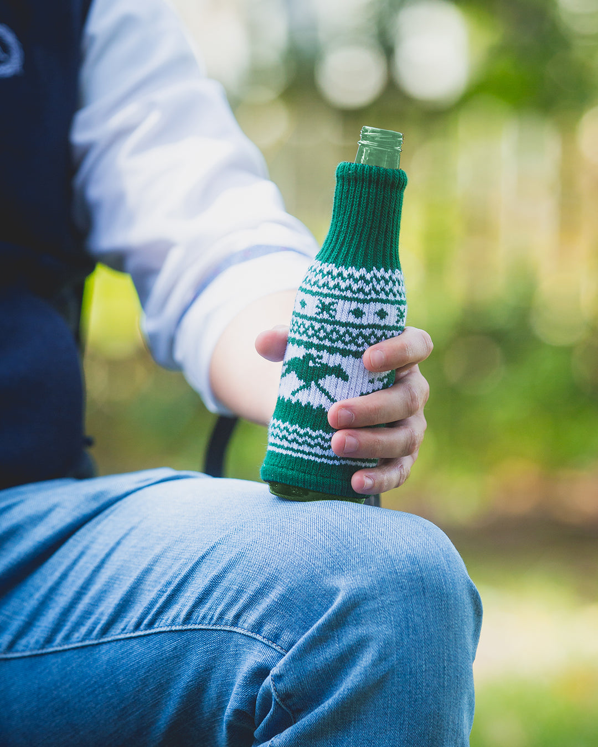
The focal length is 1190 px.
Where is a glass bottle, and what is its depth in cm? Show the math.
Position in the image: (336, 294)
Edges: (297, 499), (387, 132)
Size in pixels = √((387 − 297)² + (499 − 132)²) = 378 px
Physical size ≈ 22.5 cm
Distance from the camera = focal length × physical size / size in pixels = 1190 × 22.5 / 378 = 70.8 cm
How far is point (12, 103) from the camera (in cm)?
89.3
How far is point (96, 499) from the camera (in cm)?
77.2
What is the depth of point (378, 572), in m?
0.649
